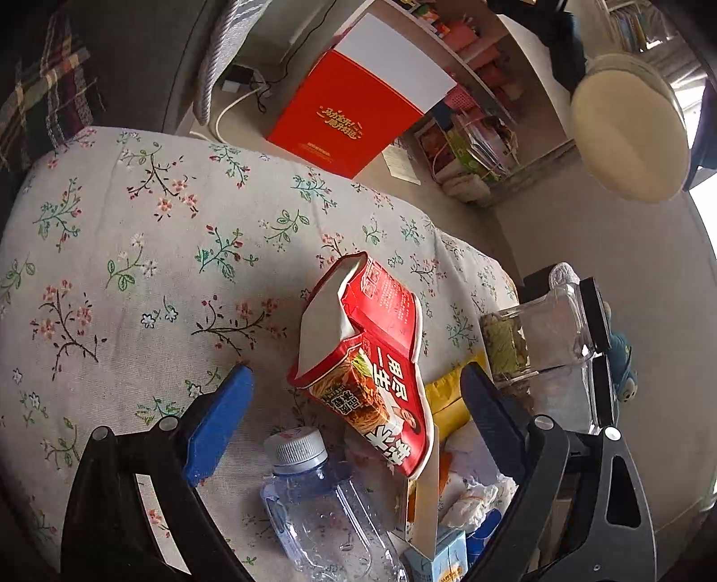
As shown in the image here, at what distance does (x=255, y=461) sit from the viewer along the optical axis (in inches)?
5.39

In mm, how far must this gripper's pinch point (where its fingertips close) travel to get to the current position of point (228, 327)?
89

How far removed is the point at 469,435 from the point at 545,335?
0.149 m

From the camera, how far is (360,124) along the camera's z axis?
0.532 m

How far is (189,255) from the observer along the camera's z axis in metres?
0.156

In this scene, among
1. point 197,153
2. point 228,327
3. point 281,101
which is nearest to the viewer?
point 228,327

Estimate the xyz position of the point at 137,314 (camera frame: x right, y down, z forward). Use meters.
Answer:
(-0.129, 0.013, 0.123)

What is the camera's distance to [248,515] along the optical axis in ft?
0.387

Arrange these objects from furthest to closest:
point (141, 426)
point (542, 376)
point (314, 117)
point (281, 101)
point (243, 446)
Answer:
point (281, 101) → point (314, 117) → point (542, 376) → point (243, 446) → point (141, 426)

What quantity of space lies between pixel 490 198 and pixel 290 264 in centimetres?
121.8

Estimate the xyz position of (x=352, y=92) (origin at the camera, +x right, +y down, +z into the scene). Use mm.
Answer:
(-12, -407, 455)

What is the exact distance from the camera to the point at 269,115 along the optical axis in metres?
0.591

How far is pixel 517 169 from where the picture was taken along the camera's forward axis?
100.7 centimetres

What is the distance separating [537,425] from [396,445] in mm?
66

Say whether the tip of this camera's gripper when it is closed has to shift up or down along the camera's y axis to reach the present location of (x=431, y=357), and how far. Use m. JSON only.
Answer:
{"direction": "down", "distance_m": 0.029}

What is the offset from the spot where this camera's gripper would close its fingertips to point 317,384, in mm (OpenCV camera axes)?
(-19, 4, -14)

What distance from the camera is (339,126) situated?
53.9 cm

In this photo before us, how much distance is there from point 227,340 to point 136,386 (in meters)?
0.066

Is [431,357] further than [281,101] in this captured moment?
No

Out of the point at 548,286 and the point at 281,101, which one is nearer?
the point at 548,286

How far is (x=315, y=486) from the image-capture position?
0.403ft

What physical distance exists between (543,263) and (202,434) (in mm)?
1310

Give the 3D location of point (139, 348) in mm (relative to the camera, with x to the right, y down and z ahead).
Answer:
(-125, 32, 119)

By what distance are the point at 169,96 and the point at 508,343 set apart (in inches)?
17.61

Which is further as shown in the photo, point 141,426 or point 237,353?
point 237,353

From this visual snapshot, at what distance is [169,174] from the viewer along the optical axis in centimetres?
15.9

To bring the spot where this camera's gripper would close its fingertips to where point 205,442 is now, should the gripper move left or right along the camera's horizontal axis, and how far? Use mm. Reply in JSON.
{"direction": "left", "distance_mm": 47}
